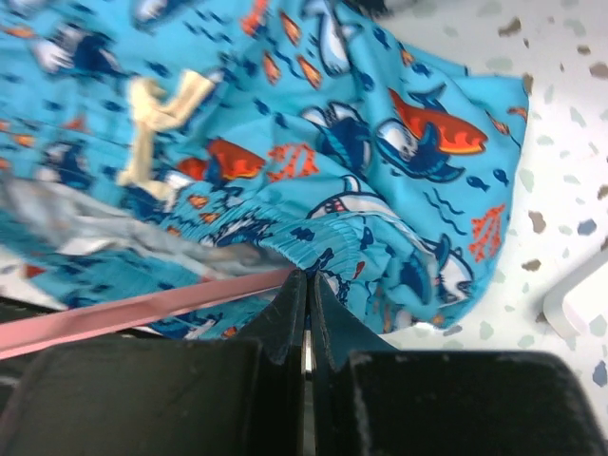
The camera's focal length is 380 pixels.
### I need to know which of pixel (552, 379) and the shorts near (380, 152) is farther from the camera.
the shorts near (380, 152)

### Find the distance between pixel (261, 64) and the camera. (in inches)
I'd say 9 in.

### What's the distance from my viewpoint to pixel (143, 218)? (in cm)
Its depth is about 25 cm.

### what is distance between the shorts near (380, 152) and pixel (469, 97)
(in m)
Looks like 0.08 m.

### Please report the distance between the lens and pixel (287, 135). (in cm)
Its depth is about 25 cm.

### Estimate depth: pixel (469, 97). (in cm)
About 27 cm.

